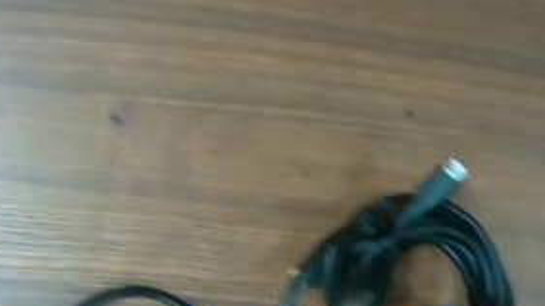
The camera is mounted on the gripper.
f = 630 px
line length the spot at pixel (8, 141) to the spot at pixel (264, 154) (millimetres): 136
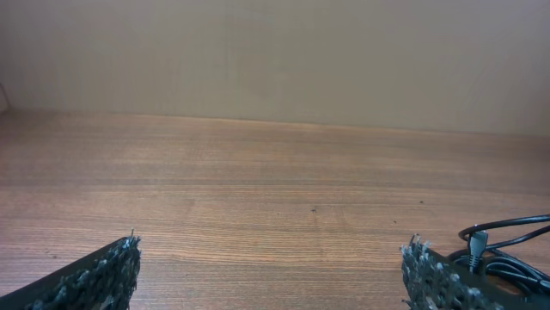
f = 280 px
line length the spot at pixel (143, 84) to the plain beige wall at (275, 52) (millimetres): 287
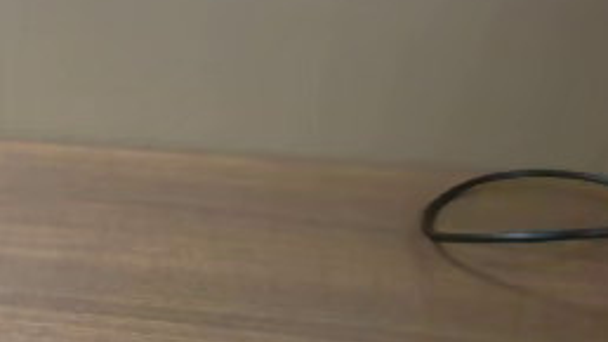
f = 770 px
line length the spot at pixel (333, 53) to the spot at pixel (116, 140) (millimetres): 192
